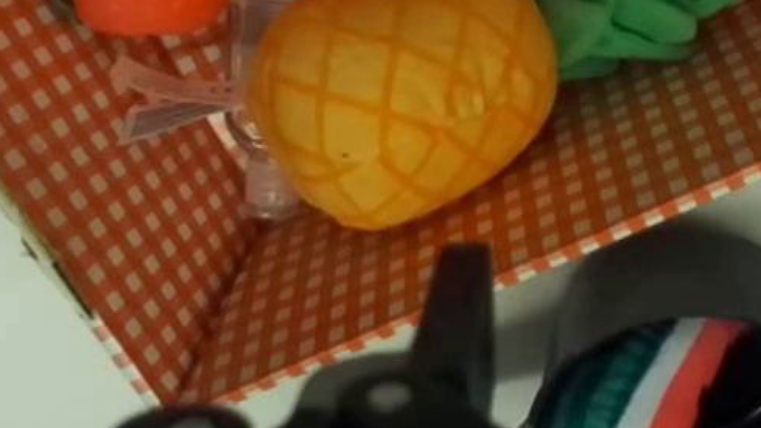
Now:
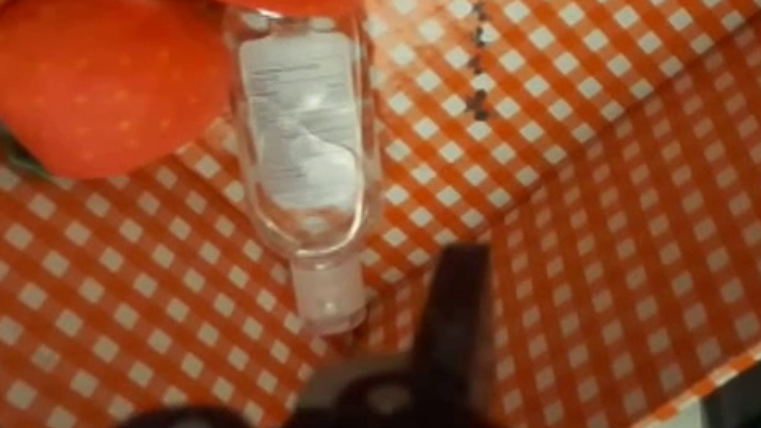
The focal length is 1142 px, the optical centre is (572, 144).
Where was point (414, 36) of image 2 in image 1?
hidden
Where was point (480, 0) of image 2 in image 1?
out of view
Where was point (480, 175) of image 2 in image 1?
hidden
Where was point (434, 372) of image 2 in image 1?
on the gripper
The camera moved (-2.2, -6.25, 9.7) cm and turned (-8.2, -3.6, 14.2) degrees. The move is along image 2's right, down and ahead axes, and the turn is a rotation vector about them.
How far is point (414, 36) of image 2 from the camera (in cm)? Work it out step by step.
Match in image 1: hidden, so can't triangulate
Depth by eye: about 30.6 cm
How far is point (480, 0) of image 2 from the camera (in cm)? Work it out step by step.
Match in image 1: out of view, so can't triangulate
Depth by eye: about 30.3 cm
